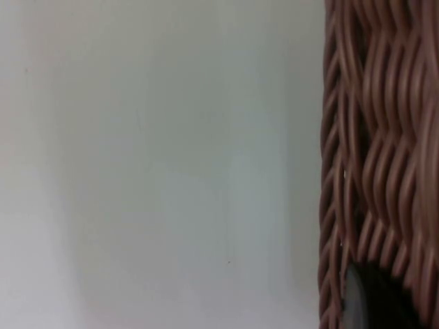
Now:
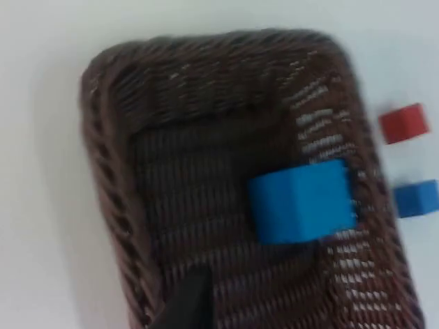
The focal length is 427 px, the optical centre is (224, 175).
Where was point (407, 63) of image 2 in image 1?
out of view
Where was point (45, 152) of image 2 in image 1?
out of view
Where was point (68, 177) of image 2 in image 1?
out of view
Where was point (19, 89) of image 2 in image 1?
out of view
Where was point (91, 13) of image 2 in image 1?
out of view
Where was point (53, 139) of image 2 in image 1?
out of view
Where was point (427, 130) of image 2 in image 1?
out of view
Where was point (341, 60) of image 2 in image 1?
out of view
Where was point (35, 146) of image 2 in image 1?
out of view
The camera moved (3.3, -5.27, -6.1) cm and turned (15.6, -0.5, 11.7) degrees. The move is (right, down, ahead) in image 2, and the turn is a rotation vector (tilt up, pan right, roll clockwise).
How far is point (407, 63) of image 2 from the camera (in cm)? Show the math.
Match in image 1: out of view, so can't triangulate
Estimated depth ≈ 38.5 cm
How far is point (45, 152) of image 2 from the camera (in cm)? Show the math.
Match in image 1: out of view, so can't triangulate
Estimated depth ≈ 25.9 cm
